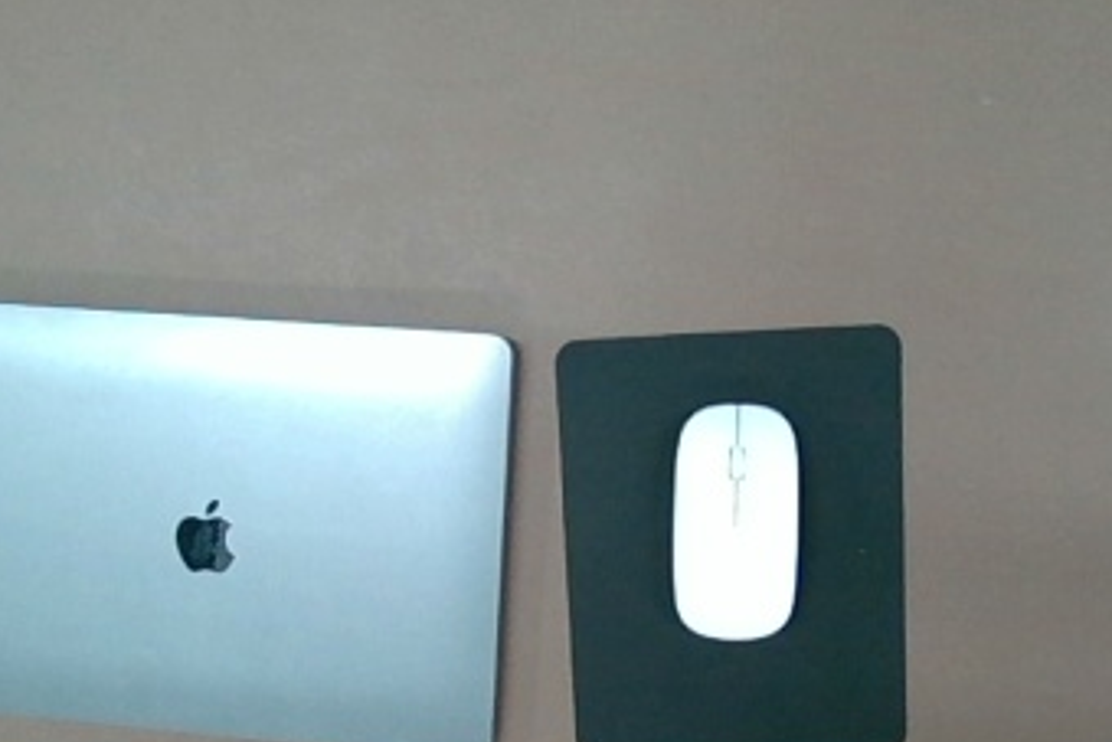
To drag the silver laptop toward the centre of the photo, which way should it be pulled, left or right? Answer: right
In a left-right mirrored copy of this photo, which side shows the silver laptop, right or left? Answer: right
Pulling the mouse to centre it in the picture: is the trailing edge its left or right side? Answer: right
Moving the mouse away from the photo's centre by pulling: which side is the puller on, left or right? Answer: right
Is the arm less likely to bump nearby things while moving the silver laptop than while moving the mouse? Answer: no
